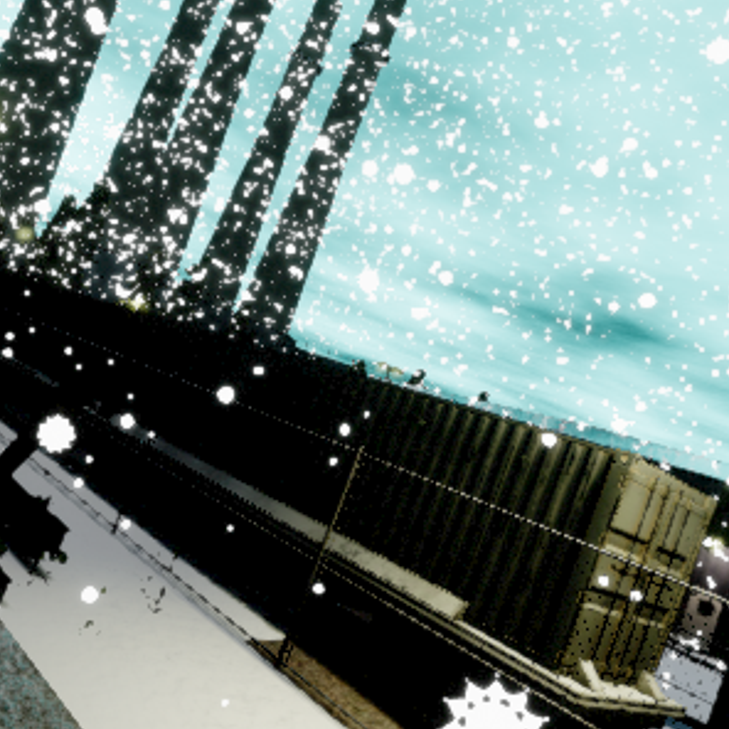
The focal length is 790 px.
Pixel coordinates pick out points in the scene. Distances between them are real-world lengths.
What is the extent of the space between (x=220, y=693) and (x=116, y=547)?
525 centimetres

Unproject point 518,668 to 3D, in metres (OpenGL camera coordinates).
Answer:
(1.69, -3.47, -9.26)

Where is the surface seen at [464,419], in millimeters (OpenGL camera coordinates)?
(1313, -772, -11176)

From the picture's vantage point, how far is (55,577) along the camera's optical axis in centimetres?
1038

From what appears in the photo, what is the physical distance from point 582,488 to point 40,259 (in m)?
75.6

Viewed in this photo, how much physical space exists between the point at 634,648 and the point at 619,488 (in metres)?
2.50

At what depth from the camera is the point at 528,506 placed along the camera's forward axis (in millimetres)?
10120

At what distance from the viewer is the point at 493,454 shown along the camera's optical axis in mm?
10715

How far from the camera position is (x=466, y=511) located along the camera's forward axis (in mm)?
10664

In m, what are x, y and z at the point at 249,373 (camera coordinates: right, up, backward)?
(-2.23, -0.17, -14.69)

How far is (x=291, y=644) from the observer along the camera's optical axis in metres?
11.5

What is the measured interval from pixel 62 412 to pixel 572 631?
20.7ft

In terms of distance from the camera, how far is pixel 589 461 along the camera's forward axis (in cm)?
980

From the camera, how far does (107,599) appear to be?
1039 centimetres

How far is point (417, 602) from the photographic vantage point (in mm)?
10394

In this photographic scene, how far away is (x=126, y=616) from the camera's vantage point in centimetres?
1006
